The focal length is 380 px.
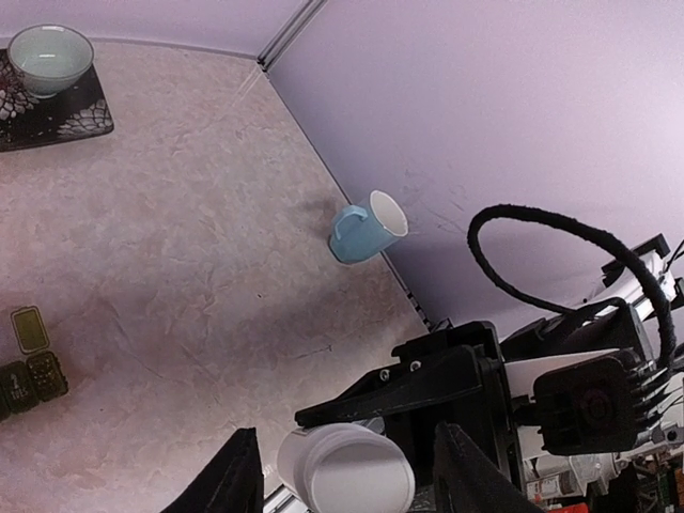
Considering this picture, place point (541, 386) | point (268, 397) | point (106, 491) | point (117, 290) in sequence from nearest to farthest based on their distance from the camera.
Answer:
point (541, 386) < point (106, 491) < point (117, 290) < point (268, 397)

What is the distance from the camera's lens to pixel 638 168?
483 mm

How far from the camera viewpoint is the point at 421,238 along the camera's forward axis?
0.749 meters

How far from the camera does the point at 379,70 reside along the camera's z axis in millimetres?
705

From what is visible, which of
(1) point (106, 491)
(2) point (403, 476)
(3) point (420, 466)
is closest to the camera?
(2) point (403, 476)

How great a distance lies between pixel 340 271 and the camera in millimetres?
602

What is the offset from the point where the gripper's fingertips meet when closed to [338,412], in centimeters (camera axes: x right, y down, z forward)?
(-0.3, 0.7, 4.0)

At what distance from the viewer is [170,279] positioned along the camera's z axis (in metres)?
0.392

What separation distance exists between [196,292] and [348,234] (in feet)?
0.819

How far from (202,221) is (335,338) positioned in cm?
23.9

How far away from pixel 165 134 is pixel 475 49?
54.7 centimetres

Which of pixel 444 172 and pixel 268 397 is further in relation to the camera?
pixel 444 172

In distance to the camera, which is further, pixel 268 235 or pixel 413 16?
pixel 413 16

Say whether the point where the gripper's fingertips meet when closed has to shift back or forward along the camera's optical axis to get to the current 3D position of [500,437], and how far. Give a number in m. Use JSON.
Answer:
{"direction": "forward", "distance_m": 0.051}

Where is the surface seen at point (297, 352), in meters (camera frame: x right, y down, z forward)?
(-0.057, 0.120, 0.464)

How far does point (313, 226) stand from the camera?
24.19 inches

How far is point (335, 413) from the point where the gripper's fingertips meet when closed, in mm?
41

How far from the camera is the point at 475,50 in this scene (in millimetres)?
591

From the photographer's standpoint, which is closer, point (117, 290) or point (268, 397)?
point (117, 290)

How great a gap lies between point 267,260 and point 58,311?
283mm

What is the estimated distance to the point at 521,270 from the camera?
2.132ft

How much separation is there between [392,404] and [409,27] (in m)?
0.728

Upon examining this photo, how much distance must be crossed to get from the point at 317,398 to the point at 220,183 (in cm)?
32.5

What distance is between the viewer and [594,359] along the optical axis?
107 mm

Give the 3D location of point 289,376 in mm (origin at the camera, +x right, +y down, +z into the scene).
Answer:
(-65, 144, 436)

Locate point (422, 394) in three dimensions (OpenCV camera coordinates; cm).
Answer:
(3.2, 5.5, 14.1)

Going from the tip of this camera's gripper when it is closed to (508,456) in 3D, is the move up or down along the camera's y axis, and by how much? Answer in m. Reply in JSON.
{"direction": "down", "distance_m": 0.044}
